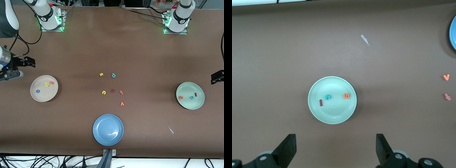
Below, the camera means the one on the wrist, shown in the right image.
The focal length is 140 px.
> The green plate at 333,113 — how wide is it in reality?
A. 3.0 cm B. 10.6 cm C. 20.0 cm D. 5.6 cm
C. 20.0 cm
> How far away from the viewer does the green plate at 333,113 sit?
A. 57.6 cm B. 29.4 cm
A. 57.6 cm
